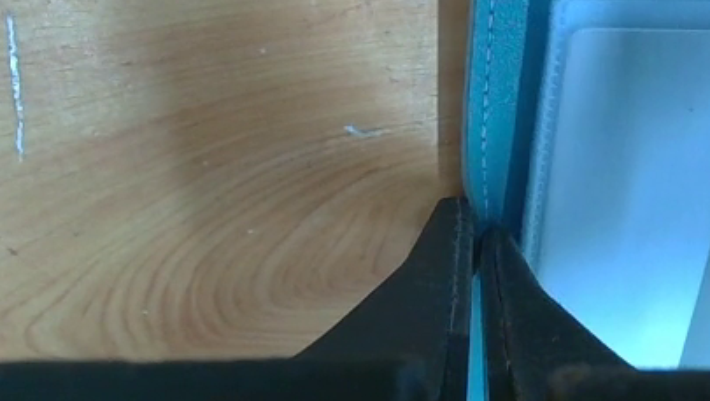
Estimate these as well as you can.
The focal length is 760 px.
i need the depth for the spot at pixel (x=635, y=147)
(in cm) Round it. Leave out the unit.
14
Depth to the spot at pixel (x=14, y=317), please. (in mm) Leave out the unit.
144
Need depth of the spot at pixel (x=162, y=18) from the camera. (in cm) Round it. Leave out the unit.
13
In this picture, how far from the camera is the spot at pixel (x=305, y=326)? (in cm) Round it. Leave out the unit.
15
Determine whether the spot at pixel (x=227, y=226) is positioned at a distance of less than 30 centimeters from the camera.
yes
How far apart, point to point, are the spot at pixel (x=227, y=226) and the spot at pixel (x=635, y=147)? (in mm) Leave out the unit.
78
